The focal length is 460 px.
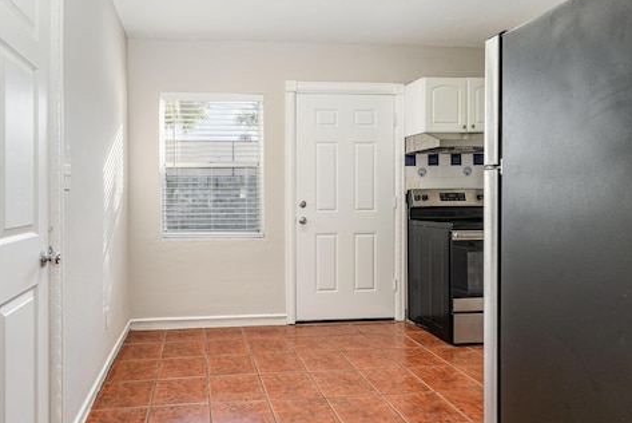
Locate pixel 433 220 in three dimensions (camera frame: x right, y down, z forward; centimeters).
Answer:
(103, 8, 423)

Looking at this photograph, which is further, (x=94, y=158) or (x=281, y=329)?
(x=281, y=329)

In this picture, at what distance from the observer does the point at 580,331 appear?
1306mm

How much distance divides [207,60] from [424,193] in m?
2.24

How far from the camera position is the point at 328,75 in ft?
13.5

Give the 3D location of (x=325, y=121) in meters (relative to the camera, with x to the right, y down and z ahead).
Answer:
(0.07, -0.80, 4.12)

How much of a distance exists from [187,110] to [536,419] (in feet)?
11.0

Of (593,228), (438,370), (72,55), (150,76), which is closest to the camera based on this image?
(593,228)

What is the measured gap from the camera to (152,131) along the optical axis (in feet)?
12.6

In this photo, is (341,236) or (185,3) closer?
(185,3)

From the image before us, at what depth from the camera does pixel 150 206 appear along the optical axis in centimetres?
384

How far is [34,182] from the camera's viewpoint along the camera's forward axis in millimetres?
1496

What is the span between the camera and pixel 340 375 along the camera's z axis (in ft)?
9.70

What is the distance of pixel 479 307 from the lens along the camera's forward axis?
3.70 meters

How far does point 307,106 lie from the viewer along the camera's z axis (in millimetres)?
4076

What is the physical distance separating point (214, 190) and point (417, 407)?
2.38 meters

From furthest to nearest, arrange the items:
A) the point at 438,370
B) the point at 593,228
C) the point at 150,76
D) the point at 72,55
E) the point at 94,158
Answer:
the point at 150,76
the point at 438,370
the point at 94,158
the point at 72,55
the point at 593,228

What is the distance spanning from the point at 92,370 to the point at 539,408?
6.99ft

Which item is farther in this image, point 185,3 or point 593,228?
point 185,3

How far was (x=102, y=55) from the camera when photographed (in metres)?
2.71

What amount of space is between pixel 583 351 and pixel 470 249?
244 centimetres

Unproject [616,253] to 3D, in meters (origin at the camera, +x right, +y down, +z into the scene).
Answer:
(0.72, 0.10, 1.19)

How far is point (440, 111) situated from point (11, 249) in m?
3.43
